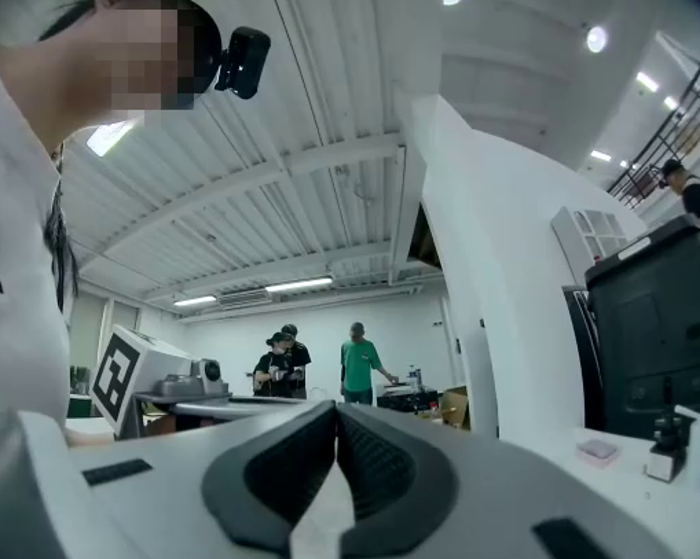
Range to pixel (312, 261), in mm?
Close to 3202 millimetres.
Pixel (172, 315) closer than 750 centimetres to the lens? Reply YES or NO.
YES.
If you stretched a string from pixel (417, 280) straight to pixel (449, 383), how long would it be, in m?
Just about 2.036 metres.
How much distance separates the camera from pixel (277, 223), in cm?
Somewhere near 253.3 centimetres.
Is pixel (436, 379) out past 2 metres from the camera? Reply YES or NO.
YES.
